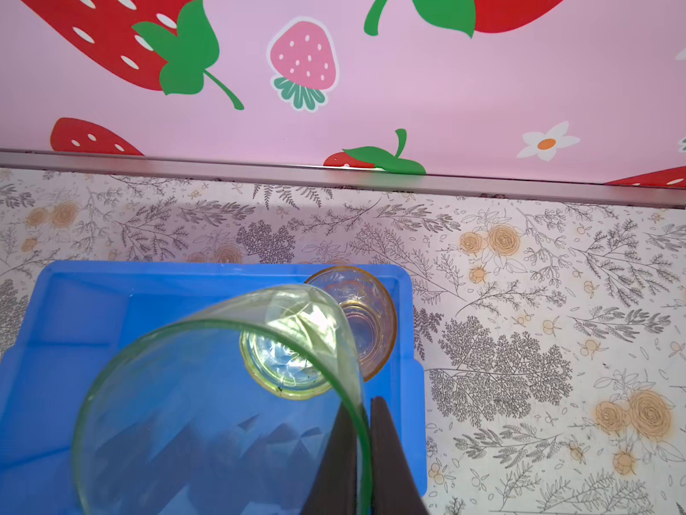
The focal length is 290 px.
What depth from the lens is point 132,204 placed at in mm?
437

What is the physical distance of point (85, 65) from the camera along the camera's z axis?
33.2 cm

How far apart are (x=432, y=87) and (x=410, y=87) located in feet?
0.073

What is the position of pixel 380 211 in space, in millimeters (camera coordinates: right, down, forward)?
(51, -58, 384)

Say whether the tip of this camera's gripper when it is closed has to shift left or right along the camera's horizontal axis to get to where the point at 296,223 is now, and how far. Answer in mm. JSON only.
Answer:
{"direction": "left", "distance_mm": 67}

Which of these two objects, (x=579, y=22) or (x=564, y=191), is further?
(x=564, y=191)

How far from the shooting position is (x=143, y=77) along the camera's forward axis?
0.334 m

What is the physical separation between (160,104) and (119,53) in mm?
61

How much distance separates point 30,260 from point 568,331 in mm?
702

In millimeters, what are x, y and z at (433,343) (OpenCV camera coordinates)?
(106, 93, 331)

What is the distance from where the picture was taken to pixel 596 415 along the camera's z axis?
0.949 feet

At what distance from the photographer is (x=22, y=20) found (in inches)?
11.53

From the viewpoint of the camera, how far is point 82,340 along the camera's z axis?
335 mm

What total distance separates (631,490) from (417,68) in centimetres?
43.8

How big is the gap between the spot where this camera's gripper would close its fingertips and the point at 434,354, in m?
0.259

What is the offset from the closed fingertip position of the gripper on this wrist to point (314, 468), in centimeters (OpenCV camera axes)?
(-1.7, 3.3, 2.7)

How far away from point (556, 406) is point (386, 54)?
0.377m

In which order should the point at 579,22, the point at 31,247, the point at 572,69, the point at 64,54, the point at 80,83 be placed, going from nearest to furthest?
the point at 579,22 → the point at 572,69 → the point at 64,54 → the point at 80,83 → the point at 31,247

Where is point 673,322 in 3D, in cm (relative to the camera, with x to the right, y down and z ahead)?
(37.5, 6.9, 30.1)

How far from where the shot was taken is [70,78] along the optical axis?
352mm

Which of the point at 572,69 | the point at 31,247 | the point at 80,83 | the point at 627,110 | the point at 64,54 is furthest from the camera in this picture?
the point at 31,247

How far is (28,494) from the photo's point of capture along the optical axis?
0.961ft

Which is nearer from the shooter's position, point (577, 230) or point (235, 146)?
point (577, 230)

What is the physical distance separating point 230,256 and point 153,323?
0.116m

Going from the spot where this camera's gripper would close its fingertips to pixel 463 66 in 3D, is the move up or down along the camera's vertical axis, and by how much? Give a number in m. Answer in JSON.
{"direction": "up", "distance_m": 0.214}

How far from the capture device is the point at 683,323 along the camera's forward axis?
299mm

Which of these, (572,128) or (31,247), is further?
(31,247)
